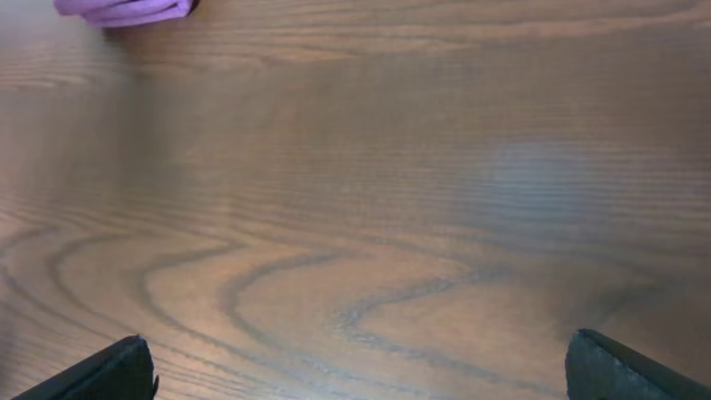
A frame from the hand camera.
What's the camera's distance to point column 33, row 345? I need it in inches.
14.2 in

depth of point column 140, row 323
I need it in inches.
13.2 in

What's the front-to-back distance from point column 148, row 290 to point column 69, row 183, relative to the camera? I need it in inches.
3.6 in

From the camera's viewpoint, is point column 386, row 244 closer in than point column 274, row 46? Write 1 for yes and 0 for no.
1

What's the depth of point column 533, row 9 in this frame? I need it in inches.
13.2 in

